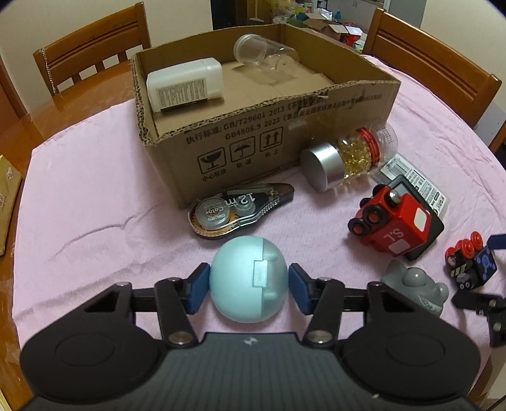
**Question:** If a pointer landed on the correction tape when it was meant for the capsule bottle near <350, 155>, which direction would correct it, left or right?
Options: right | left
**Answer:** right

**Question:** Of the red toy truck and the white bottle near <183, 85>, how many sit further left in the photo than the white bottle near <183, 85>: none or one?
Options: none | one
**Answer:** none

**Question:** Would a robot be mistaken if it reported that the red toy truck appears left of the correction tape in the camera image?
Options: yes | no
**Answer:** yes

**Question:** If the screen darkens row by row starting at the bottom, which of the grey figurine or the white bottle near <183, 85> goes dark first?
Options: the white bottle | the grey figurine
**Answer:** the grey figurine

**Question:** Camera's view: is rightward or leftward the way to push the grey figurine so it ends up touching the white bottle near <183, 85>?
Options: leftward | rightward
**Answer:** leftward

**Question:** Suppose the photo is turned upside down. Does the capsule bottle near <350, 155> end up nearer the top than the grey figurine?
Options: no | yes
**Answer:** no

